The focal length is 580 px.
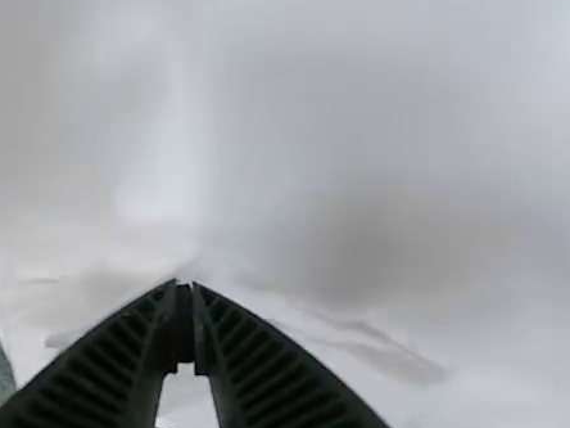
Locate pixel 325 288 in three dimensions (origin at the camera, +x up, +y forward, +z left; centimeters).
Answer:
(-1.8, 13.8, -0.9)

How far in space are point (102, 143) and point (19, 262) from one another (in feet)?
0.148

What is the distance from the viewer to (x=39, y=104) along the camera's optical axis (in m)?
0.113

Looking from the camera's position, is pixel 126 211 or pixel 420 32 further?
pixel 126 211

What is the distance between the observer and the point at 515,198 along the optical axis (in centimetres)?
12.2

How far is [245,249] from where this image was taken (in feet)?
0.437

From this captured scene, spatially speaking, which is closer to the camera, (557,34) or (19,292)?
(557,34)

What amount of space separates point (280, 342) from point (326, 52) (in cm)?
5.2

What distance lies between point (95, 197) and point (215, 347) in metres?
0.046

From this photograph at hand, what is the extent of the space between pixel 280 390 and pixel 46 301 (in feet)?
0.268

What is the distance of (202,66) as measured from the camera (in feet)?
0.352

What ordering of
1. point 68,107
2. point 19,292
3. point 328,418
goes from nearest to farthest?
point 328,418
point 68,107
point 19,292

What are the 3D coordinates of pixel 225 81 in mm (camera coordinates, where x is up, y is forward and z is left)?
(25, 109, 11)

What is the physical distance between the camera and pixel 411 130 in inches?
4.44

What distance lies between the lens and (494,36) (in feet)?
0.329

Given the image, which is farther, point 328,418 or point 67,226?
point 67,226

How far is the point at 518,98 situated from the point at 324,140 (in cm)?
3.5

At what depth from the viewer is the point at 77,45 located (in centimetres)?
10.5

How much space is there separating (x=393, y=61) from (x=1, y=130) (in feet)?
0.260

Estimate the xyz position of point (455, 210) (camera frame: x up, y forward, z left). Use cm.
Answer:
(0.1, 12.5, -3.5)

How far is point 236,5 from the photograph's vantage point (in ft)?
0.328

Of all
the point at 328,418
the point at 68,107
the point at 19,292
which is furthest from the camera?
the point at 19,292

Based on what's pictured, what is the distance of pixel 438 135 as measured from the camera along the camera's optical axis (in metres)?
0.113
